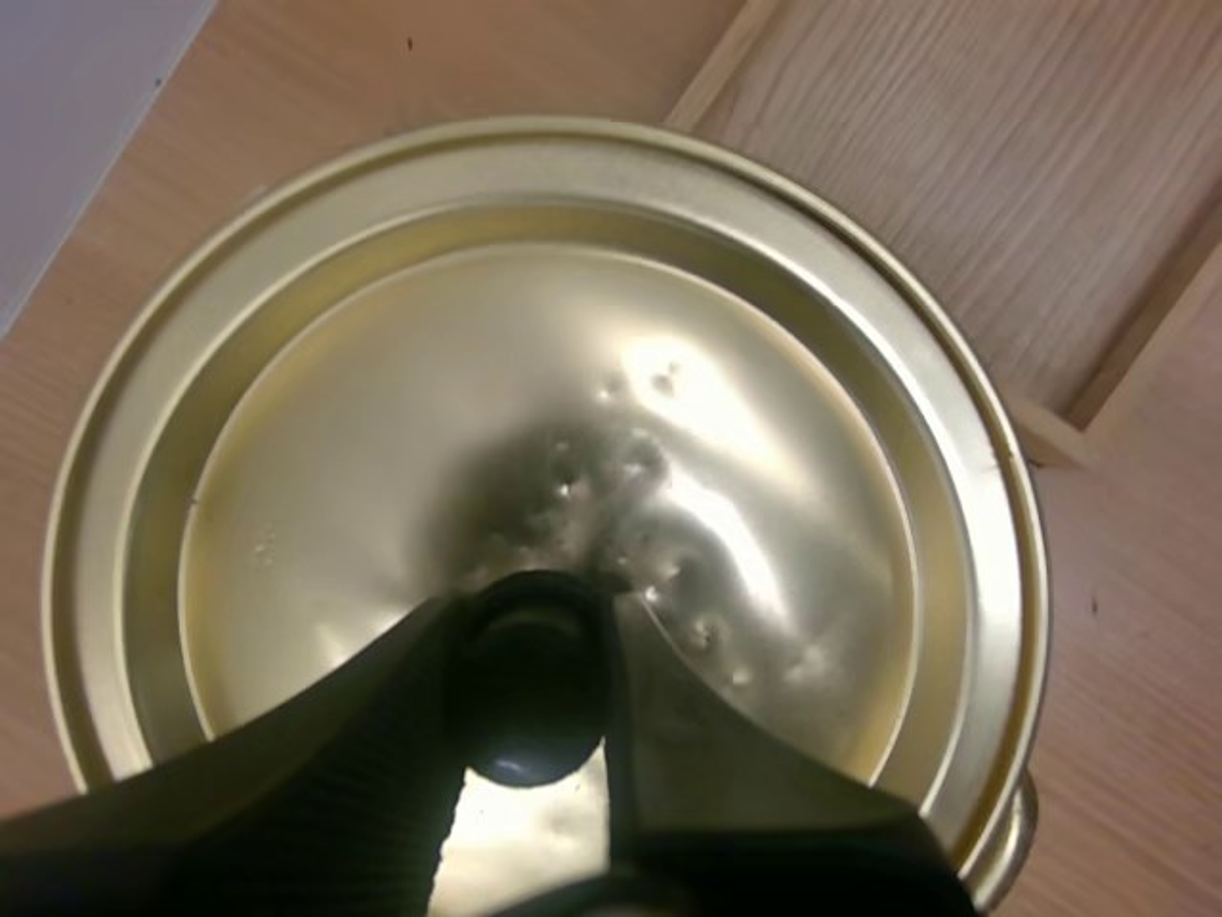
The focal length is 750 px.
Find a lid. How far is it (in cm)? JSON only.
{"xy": [493, 348], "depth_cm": 13.4}
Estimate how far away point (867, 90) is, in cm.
23.0
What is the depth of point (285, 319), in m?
0.130
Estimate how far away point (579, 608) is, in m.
0.122
